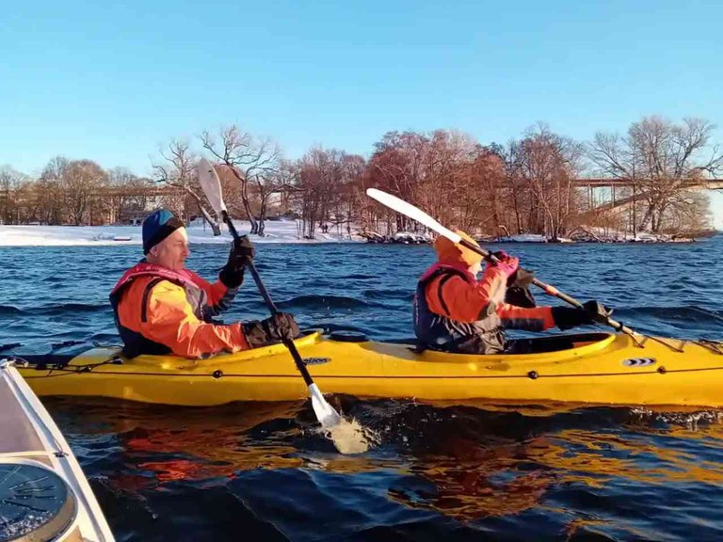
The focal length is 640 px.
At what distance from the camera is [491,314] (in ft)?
15.4

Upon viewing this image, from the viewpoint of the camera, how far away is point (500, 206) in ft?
140

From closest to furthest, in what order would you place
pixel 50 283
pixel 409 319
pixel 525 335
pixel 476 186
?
pixel 525 335 < pixel 409 319 < pixel 50 283 < pixel 476 186

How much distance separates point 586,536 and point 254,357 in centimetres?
277

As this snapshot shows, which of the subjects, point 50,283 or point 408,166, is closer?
point 50,283

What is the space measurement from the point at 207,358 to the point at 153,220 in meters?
1.12

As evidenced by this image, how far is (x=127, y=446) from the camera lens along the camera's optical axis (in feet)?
13.4

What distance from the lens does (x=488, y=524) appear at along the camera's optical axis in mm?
3006

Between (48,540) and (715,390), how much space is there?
4.33 metres

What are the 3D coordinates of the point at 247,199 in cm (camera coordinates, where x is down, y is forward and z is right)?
(-495, 4431, -786)

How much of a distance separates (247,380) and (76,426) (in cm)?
120

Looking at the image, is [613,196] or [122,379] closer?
[122,379]

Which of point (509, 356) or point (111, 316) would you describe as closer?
point (509, 356)

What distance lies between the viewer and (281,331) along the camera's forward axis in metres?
4.35

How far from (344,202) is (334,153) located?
17.7 ft

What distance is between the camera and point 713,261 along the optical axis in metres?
21.9

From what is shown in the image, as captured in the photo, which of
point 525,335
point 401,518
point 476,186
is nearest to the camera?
point 401,518

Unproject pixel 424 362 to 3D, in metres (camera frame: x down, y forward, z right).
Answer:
(0.69, 4.84, 0.47)

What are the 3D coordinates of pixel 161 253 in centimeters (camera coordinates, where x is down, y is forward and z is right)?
(-13, 475, -147)

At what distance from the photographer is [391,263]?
2203 centimetres

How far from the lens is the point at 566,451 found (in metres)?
3.95

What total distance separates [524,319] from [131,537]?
3478mm

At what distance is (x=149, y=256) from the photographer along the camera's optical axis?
15.6ft
